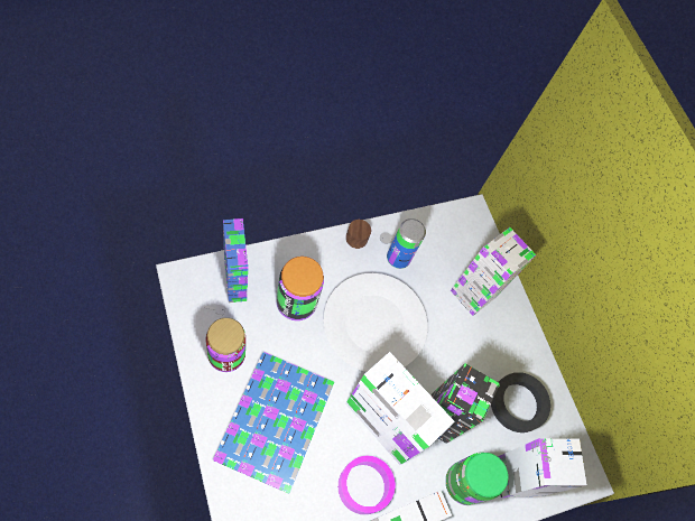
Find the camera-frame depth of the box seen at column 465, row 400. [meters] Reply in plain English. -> I'd say 1.13 m.
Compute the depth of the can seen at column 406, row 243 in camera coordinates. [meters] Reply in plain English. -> Somewhere near 1.34 m.
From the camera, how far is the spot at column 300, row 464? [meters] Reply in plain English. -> It's 1.24 m away.
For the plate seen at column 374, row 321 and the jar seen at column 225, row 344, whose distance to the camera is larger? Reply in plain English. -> Probably the plate.
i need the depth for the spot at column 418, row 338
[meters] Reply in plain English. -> Estimated at 1.37 m.
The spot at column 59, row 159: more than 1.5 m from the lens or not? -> Yep
